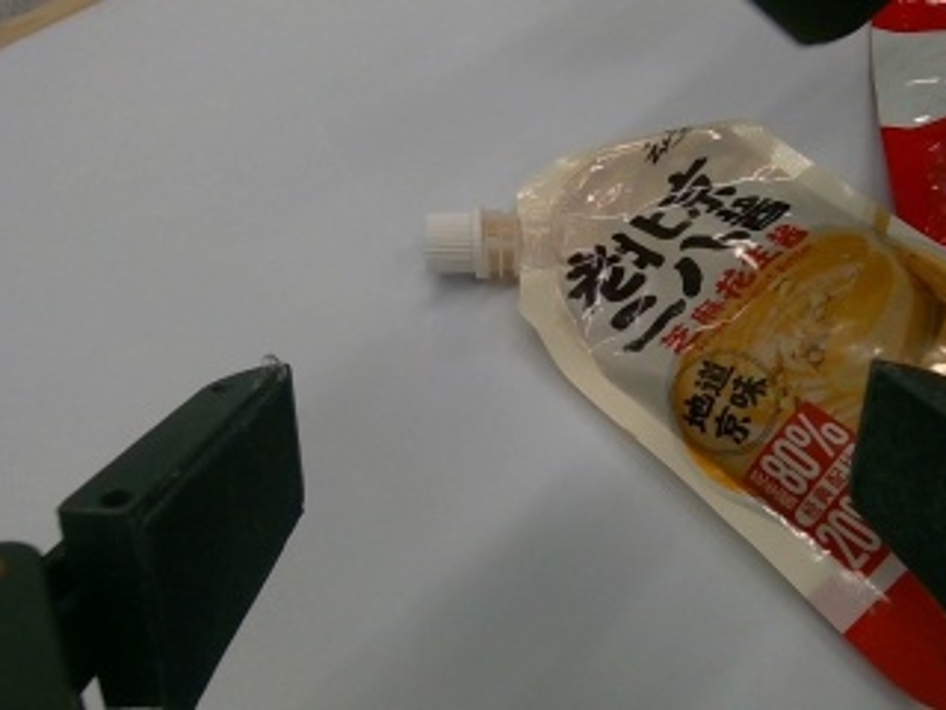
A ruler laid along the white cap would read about 25 mm.
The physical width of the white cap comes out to 16 mm.
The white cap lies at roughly 179 mm from the camera.
